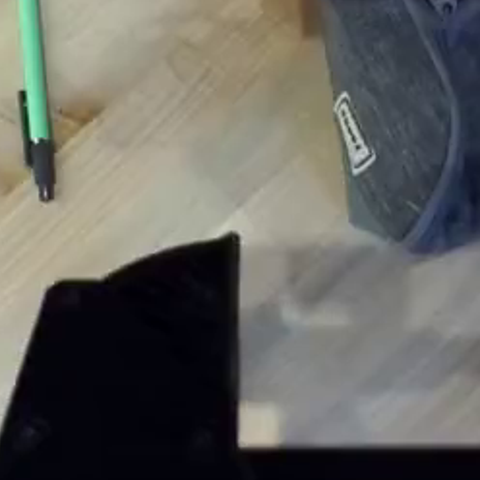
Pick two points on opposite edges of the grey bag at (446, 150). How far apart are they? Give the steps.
Real size: about 10.6 cm
Edges: (441, 249), (453, 12)
Size in pixels = sqrt((453 - 441)^2 + (249 - 12)^2) = 237 px
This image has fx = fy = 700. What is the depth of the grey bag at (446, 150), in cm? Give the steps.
Depth = focal length * real size / size in pixels = 700 * 10.6 / 237 = 31.3 cm
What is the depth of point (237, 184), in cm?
38.0
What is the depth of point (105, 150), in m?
0.388
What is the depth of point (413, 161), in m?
0.313
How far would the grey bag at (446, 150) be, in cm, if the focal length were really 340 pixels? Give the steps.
Depth = focal length * real size / size in pixels = 340 * 10.6 / 237 = 15.2 cm
